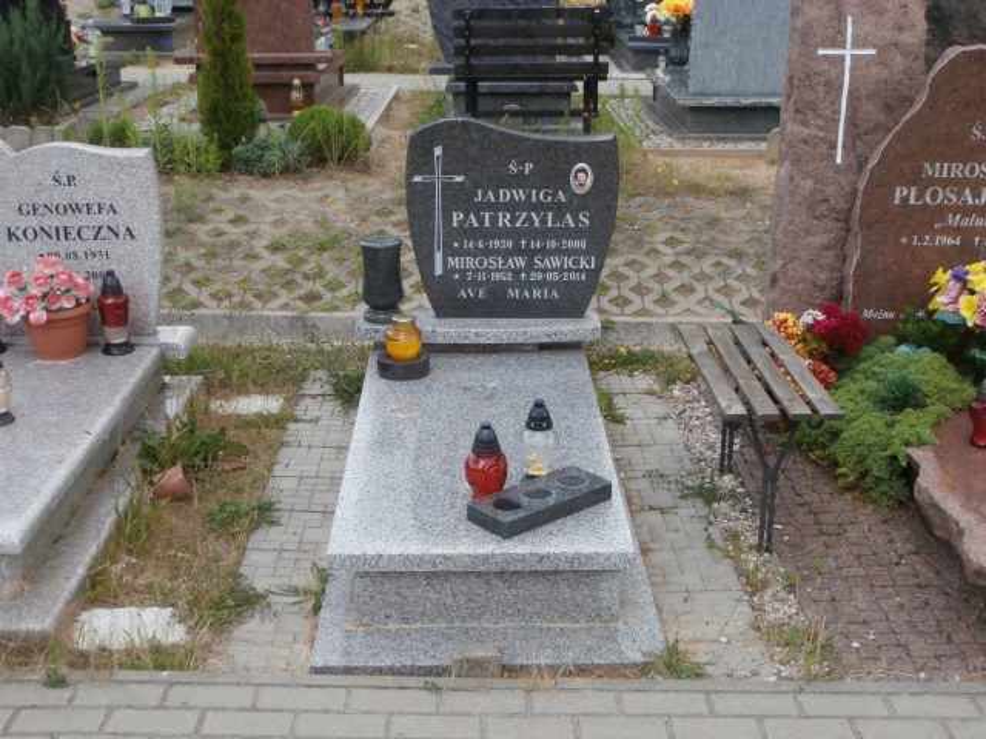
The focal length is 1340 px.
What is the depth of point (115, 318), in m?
4.54
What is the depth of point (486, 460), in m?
3.33
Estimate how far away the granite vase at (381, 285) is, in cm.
447.0
